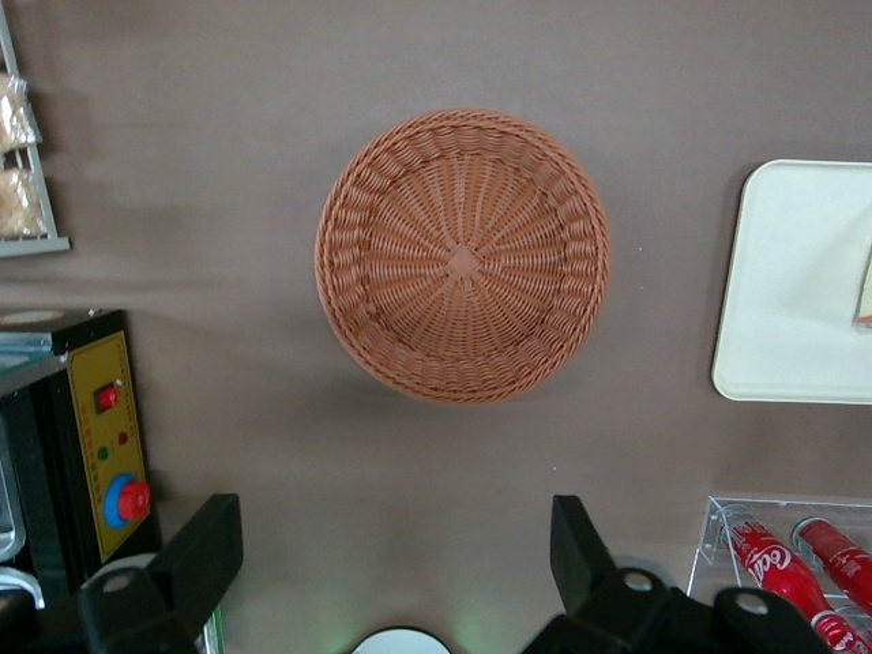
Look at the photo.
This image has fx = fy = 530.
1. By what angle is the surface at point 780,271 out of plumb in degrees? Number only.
90
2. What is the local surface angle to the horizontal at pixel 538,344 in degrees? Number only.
56
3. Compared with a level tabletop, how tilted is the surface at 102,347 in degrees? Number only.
88
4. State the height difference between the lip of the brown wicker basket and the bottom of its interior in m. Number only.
0.046
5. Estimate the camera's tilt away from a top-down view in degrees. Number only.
14
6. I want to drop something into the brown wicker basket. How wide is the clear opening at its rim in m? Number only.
0.275
